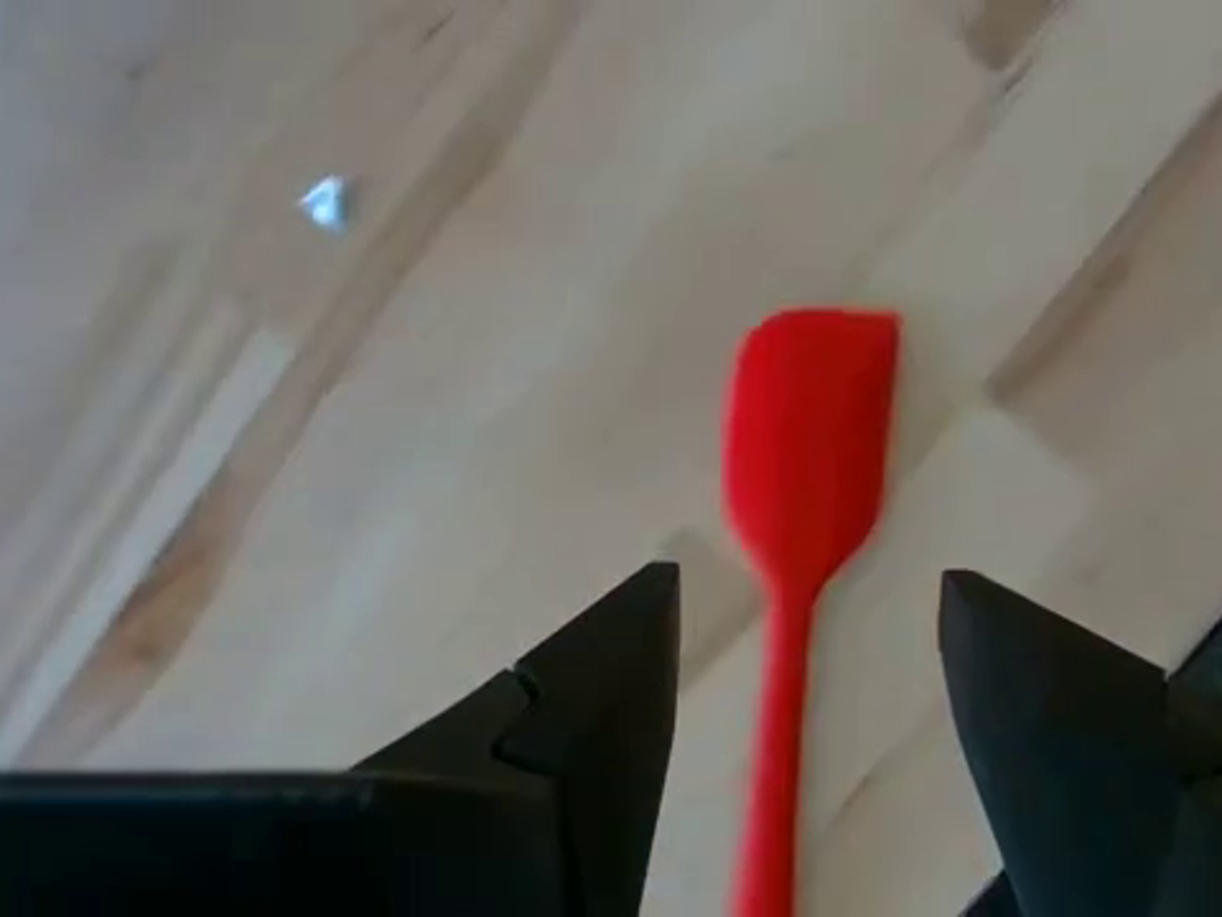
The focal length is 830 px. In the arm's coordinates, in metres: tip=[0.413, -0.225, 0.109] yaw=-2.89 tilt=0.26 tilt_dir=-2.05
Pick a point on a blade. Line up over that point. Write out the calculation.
Blade: pixel (810, 434)
Where the gripper would land: (700, 486)
Offset right in the image ~ 0.025 m
Offset up in the image ~ 0.013 m
Image right, in the arm's axes = (cos(yaw), sin(yaw)) = (cos(-2.89), sin(-2.89)) = (-0.969, -0.249)
Image up, in the arm's axes = (-sin(yaw), cos(yaw)) = (0.249, -0.969)
Move = offset right * image right + offset up * image up = 0.025 * (-0.969, -0.249) + 0.013 * (0.249, -0.969) = (-0.021, -0.019) m
Goal = tip + move = (0.413, -0.225) + (-0.021, -0.019) = (0.392, -0.244) m
Distance to move = sqrt((-0.021)**2 + (-0.019)**2) = 0.028 m
Already lined up (within 0.02 m)? 0.028 >= 0.02, so no
